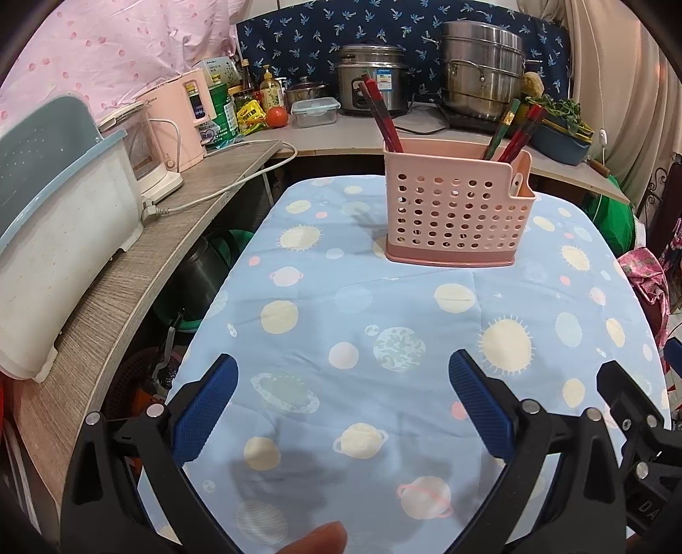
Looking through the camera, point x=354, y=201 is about 447 millimetres away.
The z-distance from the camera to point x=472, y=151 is 260 millimetres.
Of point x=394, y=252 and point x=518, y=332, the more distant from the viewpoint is point x=394, y=252.
